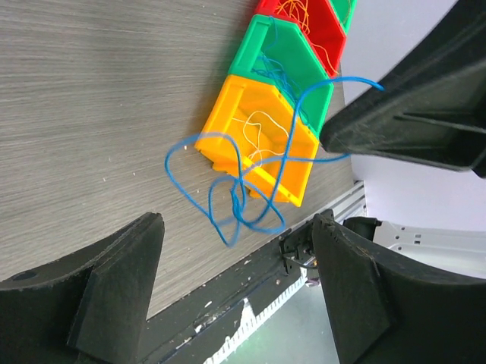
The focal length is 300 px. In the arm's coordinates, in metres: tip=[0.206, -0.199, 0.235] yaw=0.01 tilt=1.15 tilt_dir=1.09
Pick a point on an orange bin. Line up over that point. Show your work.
Orange bin: pixel (244, 98)
Going straight down, the gripper lands at: (79, 211)
Offset right in the image ~ 0.201 m
Offset up in the image ~ 0.157 m
Image right, in the arm's axes = (cos(yaw), sin(yaw)) = (cos(0.01), sin(0.01)) = (1.000, 0.010)
Image up, in the arm's axes = (-sin(yaw), cos(yaw)) = (-0.010, 1.000)
Move = offset right * image right + offset up * image up = 0.201 * (1.000, 0.010) + 0.157 * (-0.010, 1.000) = (0.199, 0.159) m
New position = tip + move = (0.206, -0.199) + (0.199, 0.159) = (0.405, -0.040) m
Distance to move = sqrt(0.199**2 + 0.159**2) = 0.255 m
Lined up before moving (within 0.02 m)? 0.255 >= 0.02, so no
